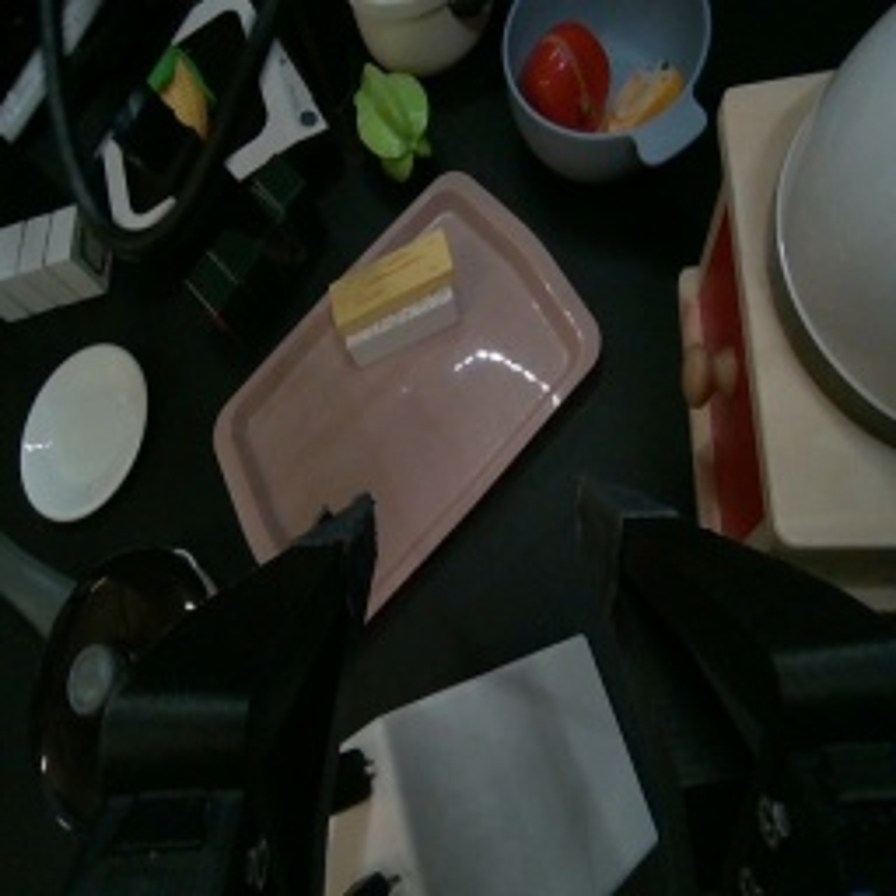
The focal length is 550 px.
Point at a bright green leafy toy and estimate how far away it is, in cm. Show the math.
Location: (397, 120)
Endpoints: (359, 124), (428, 119)
Size in the image = √((428 − 359)² + (124 − 119)²) = 69 px
True size ≈ 4.8 cm
Depth = focal length × true size / size in the image = 550 × 4.8 / 69 = 38.3 cm
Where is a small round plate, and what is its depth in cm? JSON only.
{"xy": [78, 428], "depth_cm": 38.3}
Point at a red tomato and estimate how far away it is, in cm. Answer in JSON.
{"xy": [572, 71], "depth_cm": 32.0}
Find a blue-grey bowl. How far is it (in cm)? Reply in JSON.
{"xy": [575, 152], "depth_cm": 31.1}
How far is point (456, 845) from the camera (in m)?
0.16
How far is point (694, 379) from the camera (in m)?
0.24
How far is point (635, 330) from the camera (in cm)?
32.1
